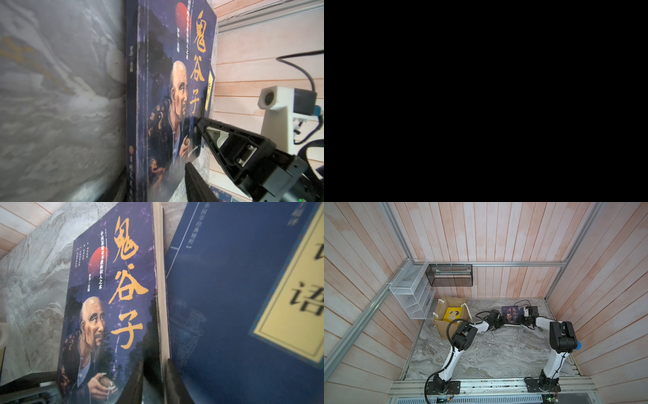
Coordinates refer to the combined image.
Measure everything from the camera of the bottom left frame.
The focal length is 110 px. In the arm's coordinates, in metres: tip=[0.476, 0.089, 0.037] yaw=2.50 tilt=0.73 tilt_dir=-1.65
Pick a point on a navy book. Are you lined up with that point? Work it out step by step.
Navy book: at (227, 307)
Going straight down, the gripper lands at: (156, 366)
Error right in the picture ≈ 0.055 m
Error up in the picture ≈ 0.045 m
Picture right, in the arm's axes = (cos(yaw), sin(yaw)) = (cos(2.50), sin(2.50)) = (-0.801, 0.598)
Picture up, in the arm's axes = (-sin(yaw), cos(yaw)) = (-0.598, -0.801)
Move = error right × picture right + error up × picture up = 0.055 × (-0.801, 0.598) + 0.045 × (-0.598, -0.801) = (-0.071, -0.003) m
New position = tip + move = (0.476, 0.089) + (-0.071, -0.003) = (0.405, 0.086) m
Distance to move = √((-0.071)² + (-0.003)²) = 0.071 m
Lined up (within 0.02 m)? 0.071 ≥ 0.02, so no
